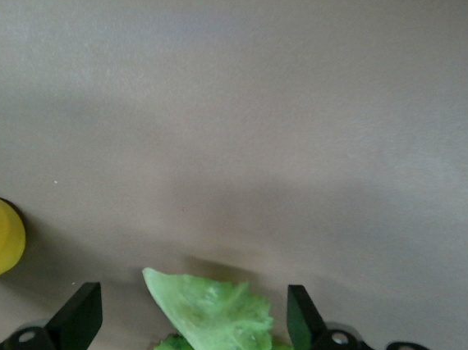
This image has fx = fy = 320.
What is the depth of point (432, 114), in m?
0.170
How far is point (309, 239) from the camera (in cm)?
18.1
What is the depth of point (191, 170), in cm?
17.8
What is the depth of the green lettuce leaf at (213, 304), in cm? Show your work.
Physical span ≈ 4.1 cm
Edge pixels: (179, 332), (242, 282)
Apparent span = √((242 - 179)² + (332 - 282)²) = 80 px
Depth = focal length × physical span / apparent span = 320 × 4.1 / 80 = 16.4 cm
